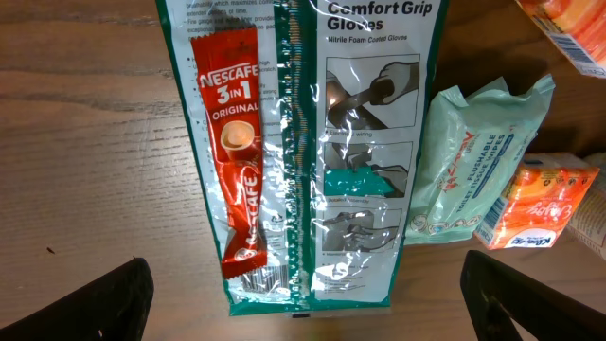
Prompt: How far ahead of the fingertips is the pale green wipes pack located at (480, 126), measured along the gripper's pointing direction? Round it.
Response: 0.09 meters.

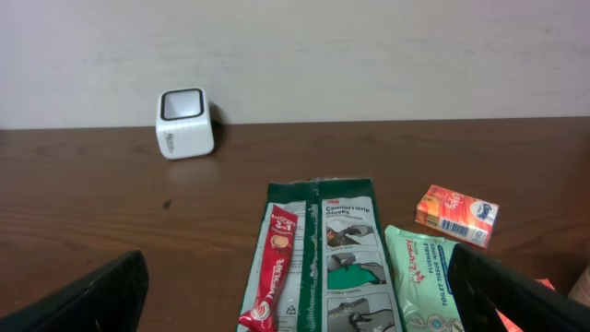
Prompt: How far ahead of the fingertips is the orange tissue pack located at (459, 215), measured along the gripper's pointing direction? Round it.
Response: 0.20 meters.

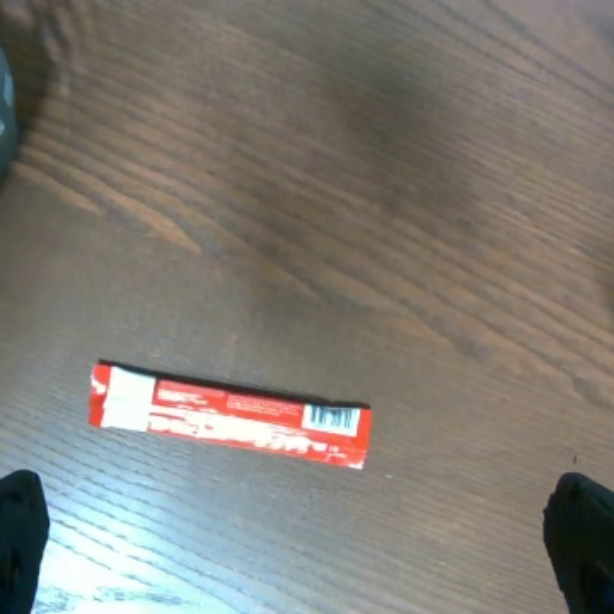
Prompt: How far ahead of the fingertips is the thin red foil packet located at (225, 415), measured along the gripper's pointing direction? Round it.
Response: 0.19 meters.

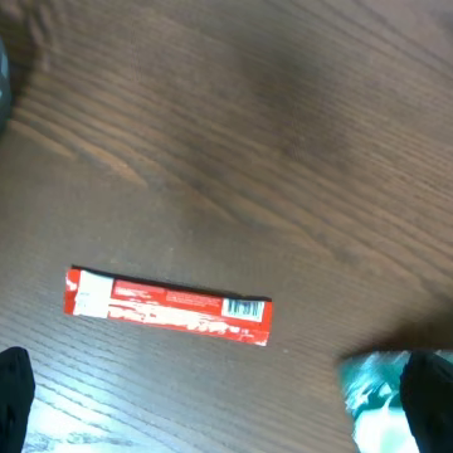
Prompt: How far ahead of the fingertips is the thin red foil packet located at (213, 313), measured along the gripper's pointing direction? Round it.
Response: 0.19 meters.

